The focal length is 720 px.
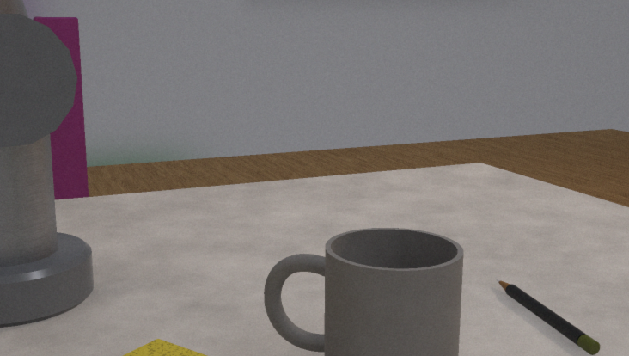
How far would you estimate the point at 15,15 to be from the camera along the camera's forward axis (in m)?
0.438

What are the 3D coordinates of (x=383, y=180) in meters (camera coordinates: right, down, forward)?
(0.087, 0.003, 0.900)

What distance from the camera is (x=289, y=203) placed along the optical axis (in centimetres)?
78.4

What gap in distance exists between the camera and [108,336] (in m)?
0.455

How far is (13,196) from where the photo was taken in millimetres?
471

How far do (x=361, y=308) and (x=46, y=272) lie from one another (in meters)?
0.231

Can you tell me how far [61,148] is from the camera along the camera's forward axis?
5.811ft

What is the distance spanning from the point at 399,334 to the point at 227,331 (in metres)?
0.149

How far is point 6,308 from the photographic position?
0.461 m

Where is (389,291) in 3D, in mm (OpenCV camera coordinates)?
(36, 55, 349)

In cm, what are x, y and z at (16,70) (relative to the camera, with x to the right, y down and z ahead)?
(-18.5, -6.7, 44.5)

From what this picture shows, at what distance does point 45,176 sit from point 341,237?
22.0 centimetres

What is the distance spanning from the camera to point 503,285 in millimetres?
531

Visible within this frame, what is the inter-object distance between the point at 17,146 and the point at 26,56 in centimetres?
6.1

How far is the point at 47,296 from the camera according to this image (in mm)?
474

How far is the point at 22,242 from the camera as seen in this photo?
1.574 ft

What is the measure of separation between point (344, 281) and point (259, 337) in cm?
11.8
